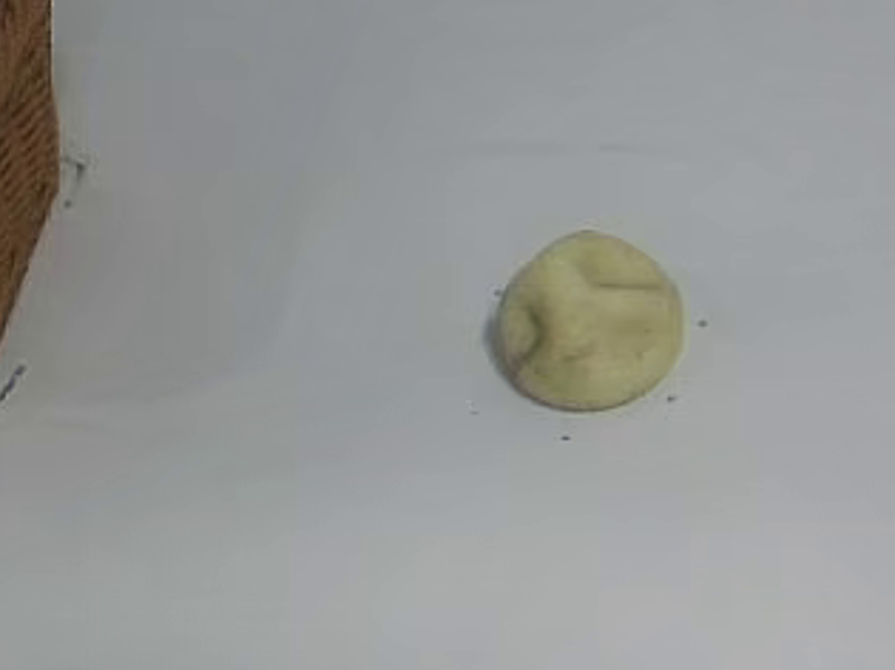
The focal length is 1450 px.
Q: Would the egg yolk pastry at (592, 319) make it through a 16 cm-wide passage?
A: yes
